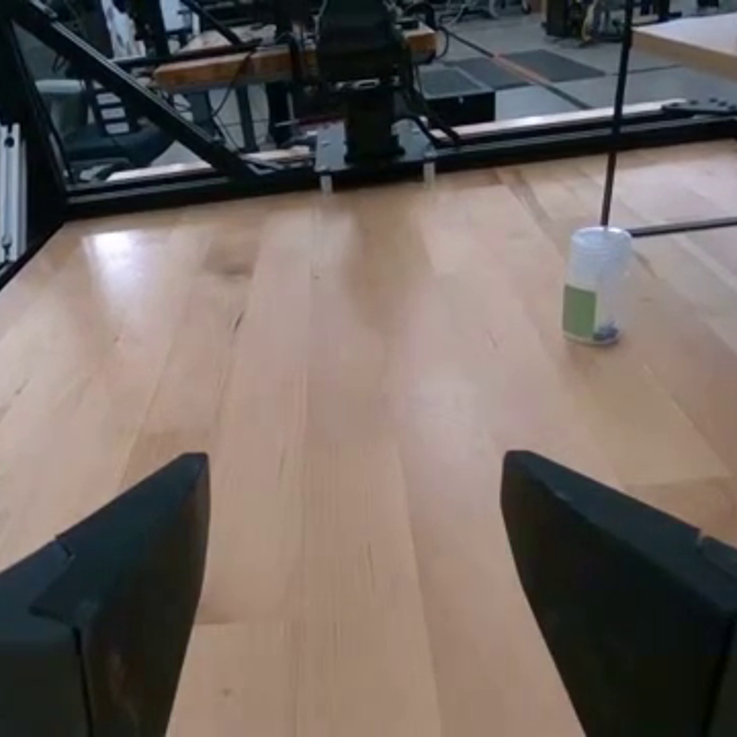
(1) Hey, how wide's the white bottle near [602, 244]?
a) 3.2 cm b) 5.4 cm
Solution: a
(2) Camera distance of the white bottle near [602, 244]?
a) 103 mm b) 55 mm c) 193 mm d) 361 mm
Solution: d
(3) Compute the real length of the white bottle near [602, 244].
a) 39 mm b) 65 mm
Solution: b
